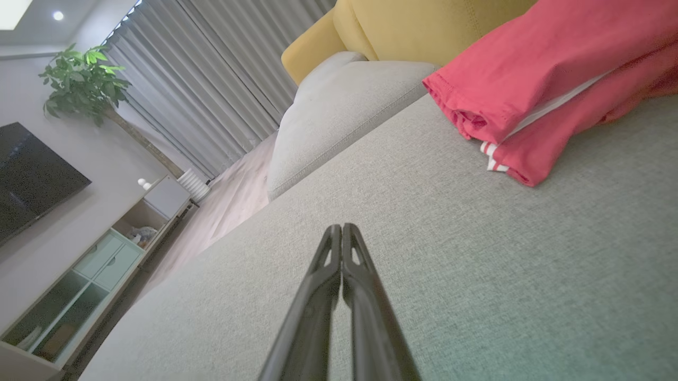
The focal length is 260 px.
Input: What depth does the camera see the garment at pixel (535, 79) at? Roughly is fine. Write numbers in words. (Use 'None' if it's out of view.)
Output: Sixteen centimetres
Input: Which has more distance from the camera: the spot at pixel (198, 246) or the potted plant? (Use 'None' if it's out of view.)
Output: The potted plant
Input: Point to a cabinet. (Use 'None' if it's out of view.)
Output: (101, 264)
